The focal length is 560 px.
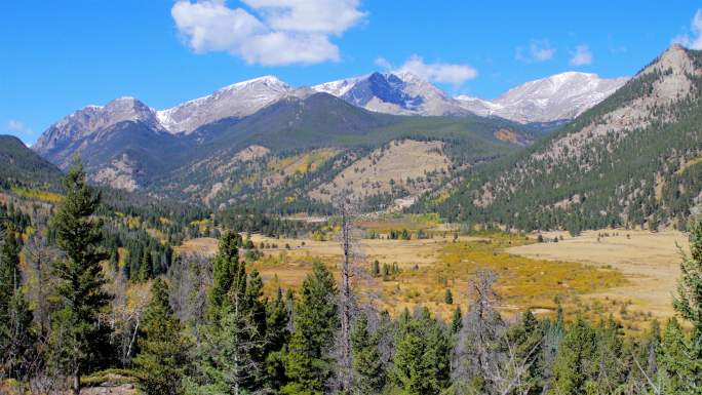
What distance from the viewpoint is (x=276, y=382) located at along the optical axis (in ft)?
120

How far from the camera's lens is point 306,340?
40500 mm

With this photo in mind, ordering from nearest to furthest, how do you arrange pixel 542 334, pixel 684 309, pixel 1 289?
pixel 684 309 < pixel 1 289 < pixel 542 334

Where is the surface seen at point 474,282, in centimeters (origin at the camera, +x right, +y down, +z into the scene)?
(632, 435, 2850)

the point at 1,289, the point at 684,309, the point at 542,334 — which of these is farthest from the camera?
the point at 542,334

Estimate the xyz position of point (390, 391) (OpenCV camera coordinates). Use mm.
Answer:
(2546, 12497, 35938)

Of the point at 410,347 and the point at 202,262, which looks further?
the point at 202,262

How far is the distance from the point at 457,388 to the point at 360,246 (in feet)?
35.1

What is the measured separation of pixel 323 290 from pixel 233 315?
2094 cm

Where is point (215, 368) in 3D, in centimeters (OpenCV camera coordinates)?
(-566, 713, 2320)

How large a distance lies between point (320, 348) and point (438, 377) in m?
9.07

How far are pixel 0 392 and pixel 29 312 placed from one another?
3386 cm

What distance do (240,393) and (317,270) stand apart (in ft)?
69.9

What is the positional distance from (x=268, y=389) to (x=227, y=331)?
3.48m

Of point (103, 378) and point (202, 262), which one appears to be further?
point (202, 262)

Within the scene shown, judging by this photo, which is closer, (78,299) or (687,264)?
(687,264)

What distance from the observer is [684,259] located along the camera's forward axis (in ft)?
67.1

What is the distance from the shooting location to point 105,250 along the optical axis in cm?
3619

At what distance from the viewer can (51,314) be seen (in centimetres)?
3581

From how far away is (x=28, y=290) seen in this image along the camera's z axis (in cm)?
5166

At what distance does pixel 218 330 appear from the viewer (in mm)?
29766

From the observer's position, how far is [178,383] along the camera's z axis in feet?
100

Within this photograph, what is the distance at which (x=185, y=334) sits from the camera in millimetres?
32500
